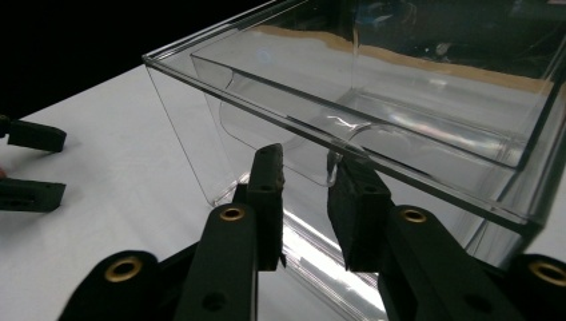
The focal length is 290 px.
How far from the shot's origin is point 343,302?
0.155 m

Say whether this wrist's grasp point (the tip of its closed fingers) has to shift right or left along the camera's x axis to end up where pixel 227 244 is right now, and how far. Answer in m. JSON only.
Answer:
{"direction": "left", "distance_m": 0.020}

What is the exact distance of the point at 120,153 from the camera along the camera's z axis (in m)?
0.277

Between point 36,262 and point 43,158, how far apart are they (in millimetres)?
135

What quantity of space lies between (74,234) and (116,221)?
0.101ft

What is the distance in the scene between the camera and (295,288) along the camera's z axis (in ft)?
0.537

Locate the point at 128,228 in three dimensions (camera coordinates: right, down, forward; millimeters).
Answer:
(-111, 49, 209)

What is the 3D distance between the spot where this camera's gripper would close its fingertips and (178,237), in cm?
12.6

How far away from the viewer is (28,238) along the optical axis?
21.3 cm

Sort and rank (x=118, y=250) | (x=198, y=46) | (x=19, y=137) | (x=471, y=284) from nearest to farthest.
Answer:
(x=471, y=284) < (x=198, y=46) < (x=118, y=250) < (x=19, y=137)

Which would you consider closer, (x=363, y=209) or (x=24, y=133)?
(x=363, y=209)

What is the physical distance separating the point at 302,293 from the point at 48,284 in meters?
0.162

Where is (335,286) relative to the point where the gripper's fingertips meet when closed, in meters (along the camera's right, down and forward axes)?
(0.021, 0.064, 0.050)

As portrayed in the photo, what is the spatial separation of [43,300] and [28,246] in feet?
0.176

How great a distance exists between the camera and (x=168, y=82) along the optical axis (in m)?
0.144

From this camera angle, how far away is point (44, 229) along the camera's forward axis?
0.218 meters

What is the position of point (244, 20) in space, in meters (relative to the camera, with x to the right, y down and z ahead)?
(-0.022, -0.081, 0.167)

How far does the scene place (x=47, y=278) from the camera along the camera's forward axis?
0.613 feet

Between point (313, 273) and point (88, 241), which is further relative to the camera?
point (88, 241)

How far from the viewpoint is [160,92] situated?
0.480 feet

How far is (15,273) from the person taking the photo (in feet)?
0.633

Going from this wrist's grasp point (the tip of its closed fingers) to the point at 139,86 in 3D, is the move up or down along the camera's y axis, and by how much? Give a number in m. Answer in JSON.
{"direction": "up", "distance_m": 0.104}

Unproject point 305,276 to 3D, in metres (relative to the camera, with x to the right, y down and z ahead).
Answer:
(0.013, 0.066, 0.165)

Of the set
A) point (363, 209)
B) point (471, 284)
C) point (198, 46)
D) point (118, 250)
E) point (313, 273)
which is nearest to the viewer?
point (471, 284)

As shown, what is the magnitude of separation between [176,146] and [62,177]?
10.6 centimetres

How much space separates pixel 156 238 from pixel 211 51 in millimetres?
130

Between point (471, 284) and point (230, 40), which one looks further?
point (230, 40)
